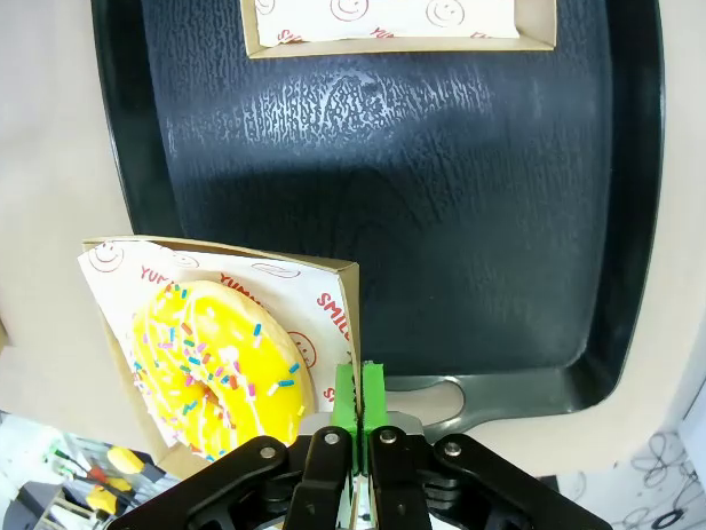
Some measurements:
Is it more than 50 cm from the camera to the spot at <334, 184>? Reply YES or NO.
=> NO
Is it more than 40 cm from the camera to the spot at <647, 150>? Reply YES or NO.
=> NO
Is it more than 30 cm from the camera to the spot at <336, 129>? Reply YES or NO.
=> NO
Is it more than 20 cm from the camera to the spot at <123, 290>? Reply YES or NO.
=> NO
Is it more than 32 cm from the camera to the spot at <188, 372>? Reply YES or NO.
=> NO
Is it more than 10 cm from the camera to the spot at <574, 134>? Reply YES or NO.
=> YES
